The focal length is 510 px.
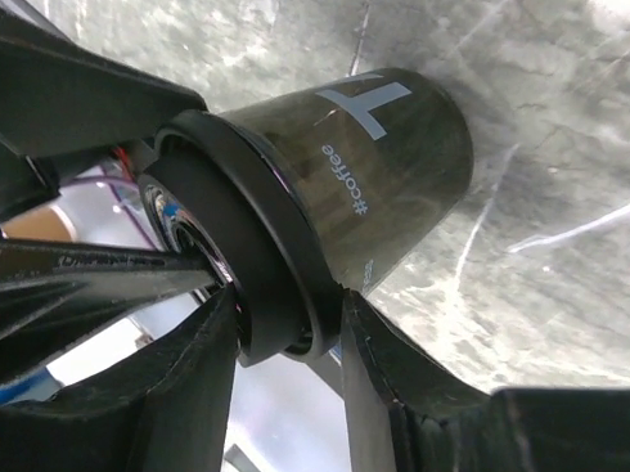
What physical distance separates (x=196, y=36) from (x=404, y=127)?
0.177m

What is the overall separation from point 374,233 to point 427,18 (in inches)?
3.37

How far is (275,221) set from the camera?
13.1cm

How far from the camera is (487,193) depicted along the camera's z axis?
0.673 ft

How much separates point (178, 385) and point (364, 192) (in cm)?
8.7

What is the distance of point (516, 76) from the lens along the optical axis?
0.563ft

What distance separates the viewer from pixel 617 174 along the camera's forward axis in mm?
165

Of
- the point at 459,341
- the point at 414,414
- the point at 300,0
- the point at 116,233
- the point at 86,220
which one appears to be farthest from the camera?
the point at 86,220

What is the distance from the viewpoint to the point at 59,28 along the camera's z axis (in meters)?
0.434

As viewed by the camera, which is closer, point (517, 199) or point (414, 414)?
point (414, 414)

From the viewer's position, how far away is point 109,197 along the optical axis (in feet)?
1.891

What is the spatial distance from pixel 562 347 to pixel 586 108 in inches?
4.27

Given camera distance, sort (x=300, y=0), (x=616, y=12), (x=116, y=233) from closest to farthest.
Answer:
(x=616, y=12)
(x=300, y=0)
(x=116, y=233)

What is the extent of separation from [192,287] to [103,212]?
0.528 meters

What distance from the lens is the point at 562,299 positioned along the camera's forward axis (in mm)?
206

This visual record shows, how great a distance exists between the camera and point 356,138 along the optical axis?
0.511 feet

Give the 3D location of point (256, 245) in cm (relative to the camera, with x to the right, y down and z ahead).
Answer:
(-1.5, 0.2, 13.3)

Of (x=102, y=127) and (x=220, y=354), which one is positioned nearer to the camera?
(x=220, y=354)

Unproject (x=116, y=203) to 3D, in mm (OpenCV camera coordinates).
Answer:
(-222, -36, 560)

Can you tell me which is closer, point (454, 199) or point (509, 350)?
point (454, 199)

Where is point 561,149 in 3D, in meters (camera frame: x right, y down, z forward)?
(0.084, -0.030, 0.174)

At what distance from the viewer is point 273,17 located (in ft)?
0.787

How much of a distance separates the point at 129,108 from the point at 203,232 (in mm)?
72
